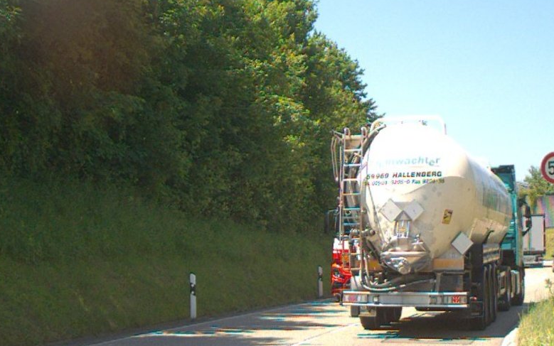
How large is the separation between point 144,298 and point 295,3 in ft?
95.3

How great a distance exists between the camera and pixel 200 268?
32.8 metres

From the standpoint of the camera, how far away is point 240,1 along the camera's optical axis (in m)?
43.8

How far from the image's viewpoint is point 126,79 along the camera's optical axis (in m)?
34.7

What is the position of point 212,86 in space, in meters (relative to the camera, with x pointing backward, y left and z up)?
(-39.77, 2.23, 2.83)

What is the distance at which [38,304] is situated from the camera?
21329 millimetres

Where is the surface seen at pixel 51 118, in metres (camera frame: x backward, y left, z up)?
(-26.87, 5.25, 1.21)

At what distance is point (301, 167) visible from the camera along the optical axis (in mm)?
46087

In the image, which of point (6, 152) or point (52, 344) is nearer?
point (52, 344)

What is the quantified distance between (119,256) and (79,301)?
481 cm

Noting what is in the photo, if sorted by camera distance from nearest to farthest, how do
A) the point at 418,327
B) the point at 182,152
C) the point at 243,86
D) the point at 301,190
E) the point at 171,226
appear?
the point at 418,327
the point at 171,226
the point at 182,152
the point at 243,86
the point at 301,190

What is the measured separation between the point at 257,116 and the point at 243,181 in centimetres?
232

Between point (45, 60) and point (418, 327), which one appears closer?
point (418, 327)

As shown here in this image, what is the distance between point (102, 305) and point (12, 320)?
4.46 meters

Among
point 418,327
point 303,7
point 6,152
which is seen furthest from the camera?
point 303,7

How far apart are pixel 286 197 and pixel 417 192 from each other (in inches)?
1039

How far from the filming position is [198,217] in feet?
127

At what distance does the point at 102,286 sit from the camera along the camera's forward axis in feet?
83.0

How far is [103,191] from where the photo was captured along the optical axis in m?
32.9

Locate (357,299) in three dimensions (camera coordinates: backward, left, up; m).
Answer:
(-20.38, -1.44, -2.15)

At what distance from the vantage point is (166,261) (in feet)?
101

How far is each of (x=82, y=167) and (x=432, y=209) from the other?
13.8 m
